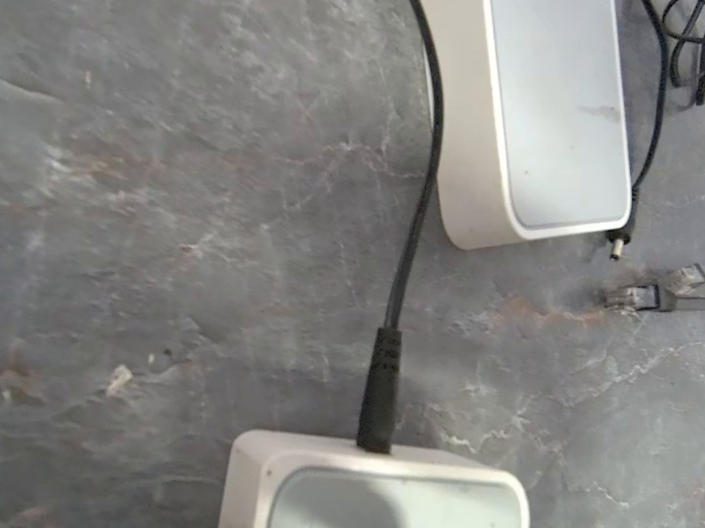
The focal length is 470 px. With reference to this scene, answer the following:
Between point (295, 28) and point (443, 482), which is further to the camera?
point (295, 28)

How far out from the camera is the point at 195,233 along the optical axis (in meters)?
0.101

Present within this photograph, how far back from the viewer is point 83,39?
0.091 meters

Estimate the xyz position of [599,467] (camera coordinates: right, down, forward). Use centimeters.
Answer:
(9.8, 7.7, 19.4)

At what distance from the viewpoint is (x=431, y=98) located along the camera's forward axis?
15.0cm

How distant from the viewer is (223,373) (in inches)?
4.01

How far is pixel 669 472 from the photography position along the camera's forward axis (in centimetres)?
23.0

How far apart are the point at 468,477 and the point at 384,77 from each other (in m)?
0.101

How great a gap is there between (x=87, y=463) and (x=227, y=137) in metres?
0.072

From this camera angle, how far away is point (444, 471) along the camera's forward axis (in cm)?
10.1

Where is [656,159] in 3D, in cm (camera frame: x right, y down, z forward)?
(14.0, -4.4, 24.2)

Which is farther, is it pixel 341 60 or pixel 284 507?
pixel 341 60

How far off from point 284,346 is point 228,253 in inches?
0.98

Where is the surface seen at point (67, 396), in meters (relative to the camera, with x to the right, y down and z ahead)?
(-0.055, 0.024, 0.082)

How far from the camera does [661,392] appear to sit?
0.230 meters

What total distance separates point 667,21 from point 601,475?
0.677 feet

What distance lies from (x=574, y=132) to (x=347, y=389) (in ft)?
0.331

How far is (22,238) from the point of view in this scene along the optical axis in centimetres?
8.1

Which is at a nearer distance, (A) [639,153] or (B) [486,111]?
(B) [486,111]

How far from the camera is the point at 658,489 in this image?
0.732ft

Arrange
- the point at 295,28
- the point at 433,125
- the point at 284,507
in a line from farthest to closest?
the point at 433,125
the point at 295,28
the point at 284,507

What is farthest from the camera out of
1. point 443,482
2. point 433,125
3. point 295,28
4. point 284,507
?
point 433,125

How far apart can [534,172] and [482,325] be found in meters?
0.046
